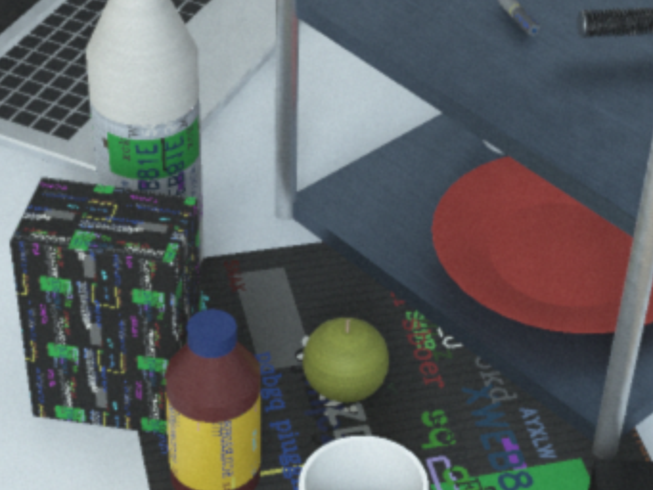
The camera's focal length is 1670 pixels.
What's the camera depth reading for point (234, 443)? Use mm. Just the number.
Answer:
1074
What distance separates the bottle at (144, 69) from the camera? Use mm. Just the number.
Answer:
1144
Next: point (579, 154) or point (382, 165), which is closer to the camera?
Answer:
point (579, 154)
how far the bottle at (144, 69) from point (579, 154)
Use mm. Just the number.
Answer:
300
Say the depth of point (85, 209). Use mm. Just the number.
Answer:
1086
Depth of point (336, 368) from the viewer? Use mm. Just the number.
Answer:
1147
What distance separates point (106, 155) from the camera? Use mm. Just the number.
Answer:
1202
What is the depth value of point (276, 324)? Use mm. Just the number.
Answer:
1241
